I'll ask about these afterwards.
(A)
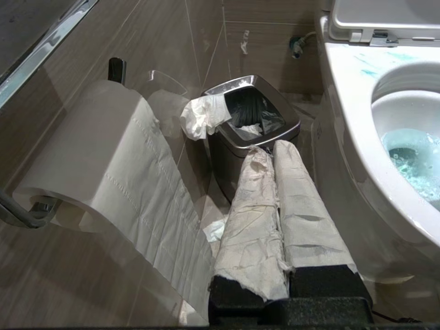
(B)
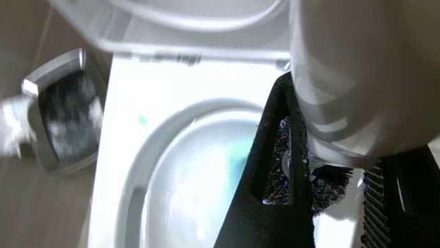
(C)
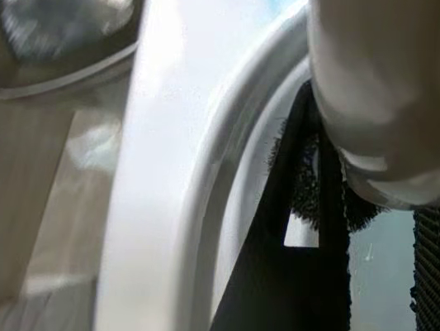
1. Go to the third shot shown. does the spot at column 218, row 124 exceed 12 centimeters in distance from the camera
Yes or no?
Yes
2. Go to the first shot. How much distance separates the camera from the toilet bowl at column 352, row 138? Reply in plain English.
It's about 45.8 centimeters away.
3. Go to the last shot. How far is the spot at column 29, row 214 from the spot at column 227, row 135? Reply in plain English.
55.4 centimeters or so.
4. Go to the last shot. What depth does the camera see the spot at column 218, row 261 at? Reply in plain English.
Roughly 34.7 centimeters.
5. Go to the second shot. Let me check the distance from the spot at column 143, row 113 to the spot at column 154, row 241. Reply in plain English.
20.2 centimeters or so.
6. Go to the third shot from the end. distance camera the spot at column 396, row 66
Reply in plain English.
Looks like 55.3 centimeters.
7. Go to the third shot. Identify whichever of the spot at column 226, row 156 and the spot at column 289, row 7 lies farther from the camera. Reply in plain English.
The spot at column 226, row 156, it's more distant.
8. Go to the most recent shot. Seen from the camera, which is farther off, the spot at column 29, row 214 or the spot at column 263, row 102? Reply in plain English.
It would be the spot at column 29, row 214.
